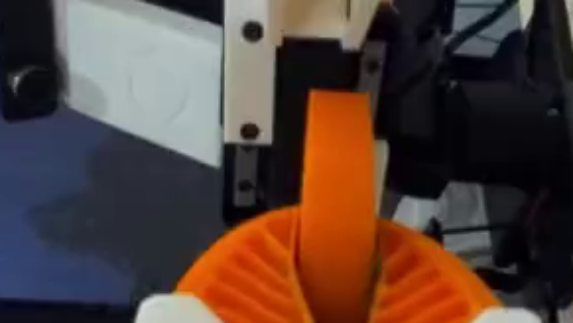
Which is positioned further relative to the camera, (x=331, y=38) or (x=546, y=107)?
(x=546, y=107)

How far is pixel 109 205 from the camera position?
2294 mm

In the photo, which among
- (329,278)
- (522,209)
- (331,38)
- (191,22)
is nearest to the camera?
(329,278)

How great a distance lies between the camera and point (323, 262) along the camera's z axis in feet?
0.473

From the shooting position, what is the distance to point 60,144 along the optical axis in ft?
7.710

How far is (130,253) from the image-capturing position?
7.373ft

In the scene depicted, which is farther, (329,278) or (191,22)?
(191,22)

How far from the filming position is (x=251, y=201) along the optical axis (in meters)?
0.307

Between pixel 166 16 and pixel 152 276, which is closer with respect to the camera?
pixel 166 16

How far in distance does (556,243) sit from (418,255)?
0.295 metres

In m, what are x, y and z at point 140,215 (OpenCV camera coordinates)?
(-0.456, 0.172, 2.293)

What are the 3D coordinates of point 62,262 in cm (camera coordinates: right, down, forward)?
(-67.8, 30.9, 221.7)

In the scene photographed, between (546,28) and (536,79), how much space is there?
0.033 metres

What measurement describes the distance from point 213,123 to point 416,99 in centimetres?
13.5

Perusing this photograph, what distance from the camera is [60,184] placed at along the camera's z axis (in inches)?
90.75

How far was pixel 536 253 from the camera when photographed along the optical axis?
44.3cm

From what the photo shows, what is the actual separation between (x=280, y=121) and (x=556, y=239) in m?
0.216

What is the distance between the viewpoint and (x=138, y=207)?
7.547 ft

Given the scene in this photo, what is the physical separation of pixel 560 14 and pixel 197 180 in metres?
1.961

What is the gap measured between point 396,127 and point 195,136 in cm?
11.5

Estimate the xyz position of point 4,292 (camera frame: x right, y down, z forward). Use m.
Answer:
(-0.831, 0.390, 2.171)

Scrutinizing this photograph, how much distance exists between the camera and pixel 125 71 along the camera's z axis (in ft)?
1.083

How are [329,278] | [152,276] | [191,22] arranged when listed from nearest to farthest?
[329,278] → [191,22] → [152,276]
